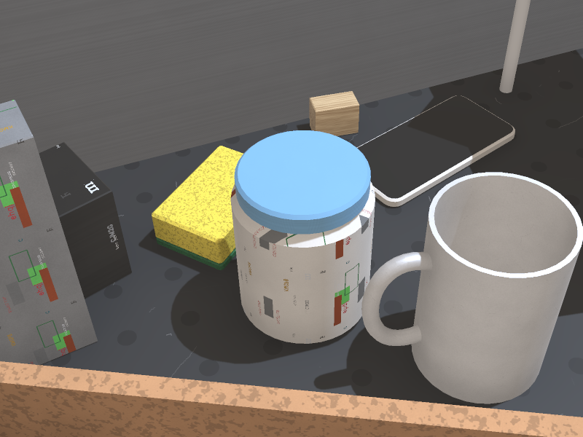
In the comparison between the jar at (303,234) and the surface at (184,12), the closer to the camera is the jar at (303,234).
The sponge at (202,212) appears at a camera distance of 0.559 m.
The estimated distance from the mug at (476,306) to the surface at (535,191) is 0.081 m.
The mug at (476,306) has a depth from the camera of 0.421 m.
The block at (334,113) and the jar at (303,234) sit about 0.228 m from each other.
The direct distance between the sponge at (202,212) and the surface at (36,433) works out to 0.189 m.
